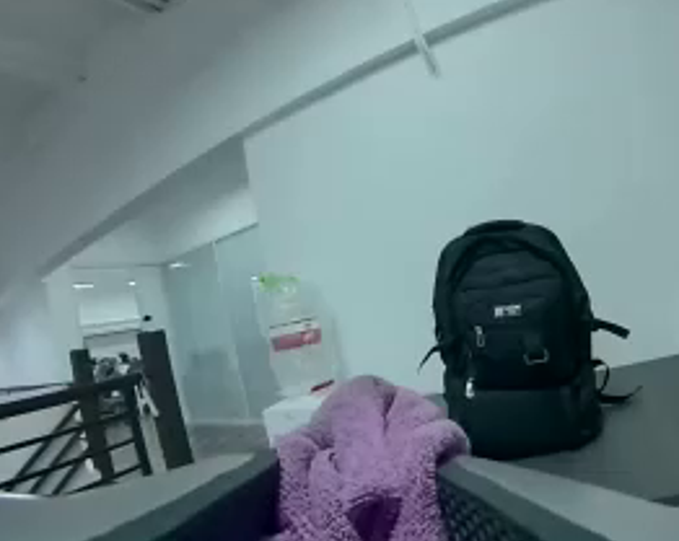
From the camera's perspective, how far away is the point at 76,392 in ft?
6.66

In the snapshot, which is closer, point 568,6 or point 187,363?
point 568,6

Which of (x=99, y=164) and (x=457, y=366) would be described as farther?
(x=99, y=164)

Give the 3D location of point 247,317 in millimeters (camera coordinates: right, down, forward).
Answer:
(-980, 499, 4092)

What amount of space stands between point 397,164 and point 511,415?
1.08 m

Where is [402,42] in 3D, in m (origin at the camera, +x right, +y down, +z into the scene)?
(0.256, -0.935, 1.449)

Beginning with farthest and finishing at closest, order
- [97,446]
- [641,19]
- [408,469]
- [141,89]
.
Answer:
[97,446] → [141,89] → [641,19] → [408,469]

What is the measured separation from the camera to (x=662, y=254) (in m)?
1.06

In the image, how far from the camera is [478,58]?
53.06 inches

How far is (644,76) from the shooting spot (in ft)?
3.45

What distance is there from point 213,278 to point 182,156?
244.8 cm

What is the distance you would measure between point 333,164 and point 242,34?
0.98 m

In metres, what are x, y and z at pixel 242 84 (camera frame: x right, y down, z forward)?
(-0.512, -0.974, 1.897)

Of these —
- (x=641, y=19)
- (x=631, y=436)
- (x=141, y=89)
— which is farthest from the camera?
(x=141, y=89)

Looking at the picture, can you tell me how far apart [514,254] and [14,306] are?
557.1cm

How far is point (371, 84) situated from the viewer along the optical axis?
1.58 m

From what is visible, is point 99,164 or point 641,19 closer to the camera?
point 641,19

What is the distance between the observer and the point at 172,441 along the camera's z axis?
8.080 feet

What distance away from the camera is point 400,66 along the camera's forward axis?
150.8cm

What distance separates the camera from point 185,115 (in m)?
2.13

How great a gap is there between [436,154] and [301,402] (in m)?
1.08

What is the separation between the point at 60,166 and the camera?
300.8 cm

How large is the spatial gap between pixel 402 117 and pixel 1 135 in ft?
13.69
